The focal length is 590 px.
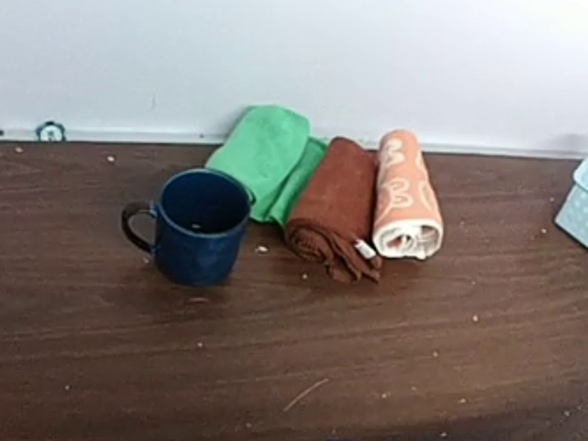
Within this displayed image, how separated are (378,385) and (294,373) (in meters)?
0.084

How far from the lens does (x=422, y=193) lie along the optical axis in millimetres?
643

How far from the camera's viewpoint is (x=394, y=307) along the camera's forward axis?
0.629 m

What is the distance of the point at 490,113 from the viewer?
34.40 inches

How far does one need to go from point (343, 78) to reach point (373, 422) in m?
0.444

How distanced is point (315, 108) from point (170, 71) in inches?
8.04

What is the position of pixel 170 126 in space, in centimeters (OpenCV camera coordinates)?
(-16.1, -12.3, 75.7)

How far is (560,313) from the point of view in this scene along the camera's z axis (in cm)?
68.1

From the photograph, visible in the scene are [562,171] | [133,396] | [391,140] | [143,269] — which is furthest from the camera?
[562,171]

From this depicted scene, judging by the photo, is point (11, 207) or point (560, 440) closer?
point (560, 440)

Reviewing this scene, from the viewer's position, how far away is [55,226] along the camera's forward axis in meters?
0.595

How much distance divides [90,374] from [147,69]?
0.374m

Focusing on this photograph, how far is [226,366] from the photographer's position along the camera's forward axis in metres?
0.534

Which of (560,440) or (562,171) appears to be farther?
(562,171)

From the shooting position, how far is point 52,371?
484 millimetres

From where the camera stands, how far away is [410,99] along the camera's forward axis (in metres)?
0.817

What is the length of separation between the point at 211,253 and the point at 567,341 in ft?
1.416

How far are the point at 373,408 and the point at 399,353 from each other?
7.4 centimetres

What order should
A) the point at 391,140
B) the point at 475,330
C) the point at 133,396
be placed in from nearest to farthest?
the point at 133,396 → the point at 475,330 → the point at 391,140

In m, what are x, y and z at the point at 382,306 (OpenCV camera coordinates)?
(0.094, 0.092, 0.627)

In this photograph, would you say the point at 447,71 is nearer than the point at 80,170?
No

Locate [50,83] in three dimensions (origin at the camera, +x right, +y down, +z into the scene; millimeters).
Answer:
(-296, -164, 666)

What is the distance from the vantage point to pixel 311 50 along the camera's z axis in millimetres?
724
